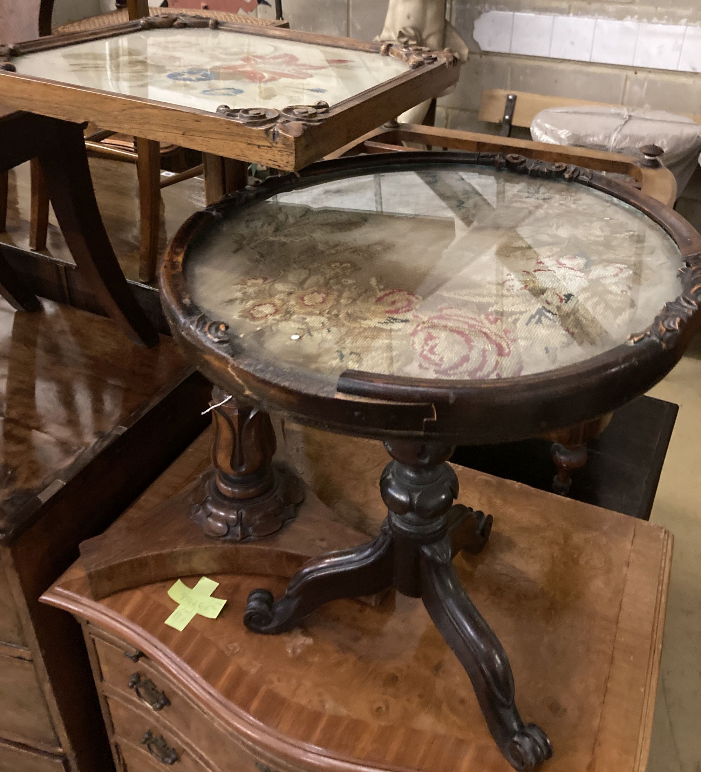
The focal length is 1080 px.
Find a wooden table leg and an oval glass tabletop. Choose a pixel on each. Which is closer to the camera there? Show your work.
Wooden table leg: at (90, 231), depth ≈ 157.6 cm
Oval glass tabletop: at (435, 276), depth ≈ 107.2 cm
Depths: 107.2 < 157.6
Closer: oval glass tabletop
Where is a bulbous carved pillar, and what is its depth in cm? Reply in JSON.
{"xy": [245, 476], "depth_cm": 134.2}
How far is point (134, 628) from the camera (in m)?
1.302
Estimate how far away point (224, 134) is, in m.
1.033
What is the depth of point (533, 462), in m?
1.783
